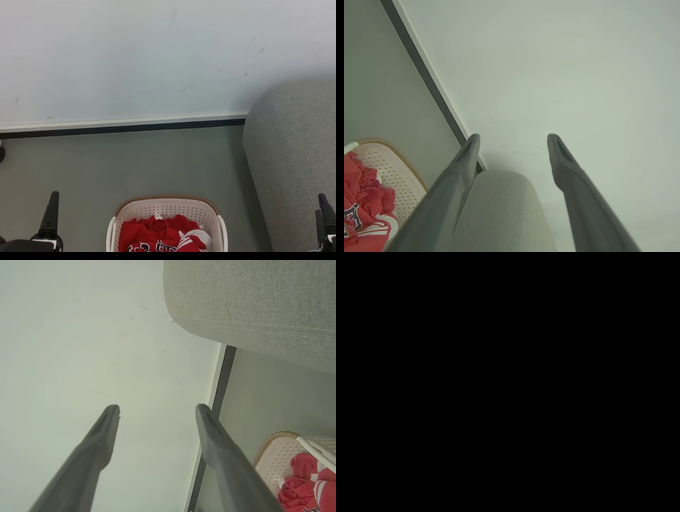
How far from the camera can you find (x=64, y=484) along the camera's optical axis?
0.061 metres

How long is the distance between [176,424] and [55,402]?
42.5cm

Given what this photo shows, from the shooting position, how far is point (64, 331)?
535mm

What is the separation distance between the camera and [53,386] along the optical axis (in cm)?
57.6

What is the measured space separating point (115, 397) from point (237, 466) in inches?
23.84

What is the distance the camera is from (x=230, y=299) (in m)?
0.207

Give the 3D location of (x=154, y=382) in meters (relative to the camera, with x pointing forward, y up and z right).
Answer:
(0.655, 0.013, -0.047)

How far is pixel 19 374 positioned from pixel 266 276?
634 mm

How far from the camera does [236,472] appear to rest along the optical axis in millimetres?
67

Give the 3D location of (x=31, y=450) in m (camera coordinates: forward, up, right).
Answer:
(0.628, -0.225, -0.474)

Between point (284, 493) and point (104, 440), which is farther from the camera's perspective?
point (284, 493)

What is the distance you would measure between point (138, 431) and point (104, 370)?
0.844 feet

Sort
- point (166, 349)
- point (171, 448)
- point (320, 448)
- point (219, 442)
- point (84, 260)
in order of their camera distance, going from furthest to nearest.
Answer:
1. point (171, 448)
2. point (166, 349)
3. point (84, 260)
4. point (320, 448)
5. point (219, 442)

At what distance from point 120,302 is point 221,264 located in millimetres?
402

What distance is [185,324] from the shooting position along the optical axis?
37.8 cm

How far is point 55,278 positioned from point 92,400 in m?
0.343

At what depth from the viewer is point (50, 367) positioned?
1.824ft

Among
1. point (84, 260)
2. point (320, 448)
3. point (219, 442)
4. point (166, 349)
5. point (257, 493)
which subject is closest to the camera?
point (257, 493)

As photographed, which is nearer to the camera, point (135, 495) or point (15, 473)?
point (15, 473)

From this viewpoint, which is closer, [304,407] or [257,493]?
[257,493]

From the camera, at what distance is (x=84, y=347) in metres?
0.562

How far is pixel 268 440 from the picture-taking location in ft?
1.244

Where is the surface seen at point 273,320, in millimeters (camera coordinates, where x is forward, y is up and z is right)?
(168, 56, 90)
